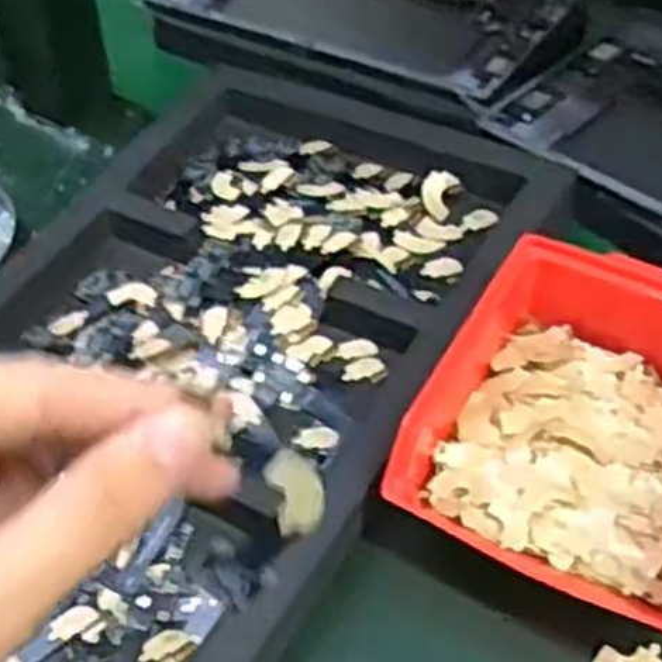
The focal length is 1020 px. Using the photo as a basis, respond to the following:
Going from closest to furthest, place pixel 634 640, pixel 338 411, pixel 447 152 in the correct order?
pixel 634 640 < pixel 338 411 < pixel 447 152

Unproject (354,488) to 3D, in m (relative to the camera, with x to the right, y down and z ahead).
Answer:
(0.009, 0.062, 0.399)

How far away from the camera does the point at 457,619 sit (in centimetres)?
39.5

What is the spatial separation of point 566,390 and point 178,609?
7.28 inches

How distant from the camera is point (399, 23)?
2.172 ft

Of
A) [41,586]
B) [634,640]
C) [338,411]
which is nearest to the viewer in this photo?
[41,586]

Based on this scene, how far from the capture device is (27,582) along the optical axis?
21.9 cm

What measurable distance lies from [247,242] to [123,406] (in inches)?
11.24

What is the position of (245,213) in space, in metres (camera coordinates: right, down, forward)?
(-0.044, -0.061, 0.529)

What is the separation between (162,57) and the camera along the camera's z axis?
0.690m

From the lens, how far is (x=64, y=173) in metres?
0.589

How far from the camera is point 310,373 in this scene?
46.6cm

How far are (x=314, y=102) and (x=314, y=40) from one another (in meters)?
0.076

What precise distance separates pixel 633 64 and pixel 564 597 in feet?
1.141

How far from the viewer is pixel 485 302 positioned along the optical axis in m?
0.421

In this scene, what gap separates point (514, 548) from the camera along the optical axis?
38.9cm

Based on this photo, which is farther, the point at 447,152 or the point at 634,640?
the point at 447,152

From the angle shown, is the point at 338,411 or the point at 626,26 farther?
the point at 626,26

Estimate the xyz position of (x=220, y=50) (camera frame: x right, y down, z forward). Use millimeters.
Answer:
(-69, -175, 642)

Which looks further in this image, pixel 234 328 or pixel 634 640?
pixel 234 328

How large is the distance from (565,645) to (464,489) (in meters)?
0.070

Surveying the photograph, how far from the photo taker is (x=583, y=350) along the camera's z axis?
45.0 centimetres

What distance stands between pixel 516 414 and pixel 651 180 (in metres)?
0.185
